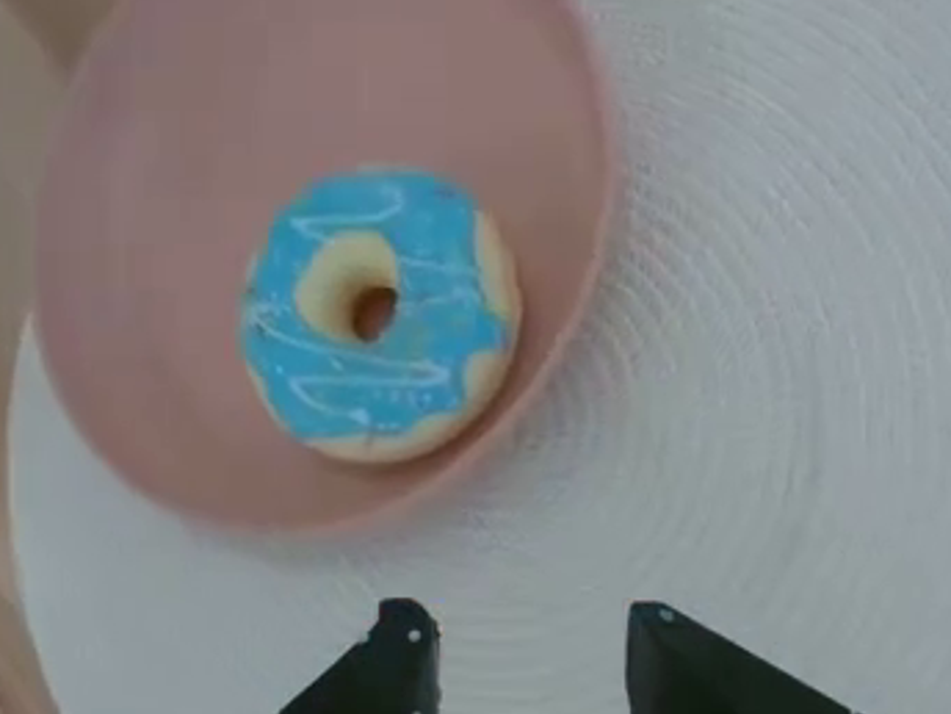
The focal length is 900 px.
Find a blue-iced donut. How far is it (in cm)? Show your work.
Pixel: (374, 397)
Opposite edges: (381, 170), (381, 460)
Apparent span = 460 - 170 = 290 px
Real span: about 7.9 cm
Depth = focal length * real span / apparent span = 900 * 7.9 / 290 = 24.5 cm
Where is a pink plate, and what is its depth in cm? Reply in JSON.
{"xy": [264, 84], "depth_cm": 29.2}
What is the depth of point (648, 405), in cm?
24.6
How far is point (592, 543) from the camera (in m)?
0.249
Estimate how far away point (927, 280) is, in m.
0.223
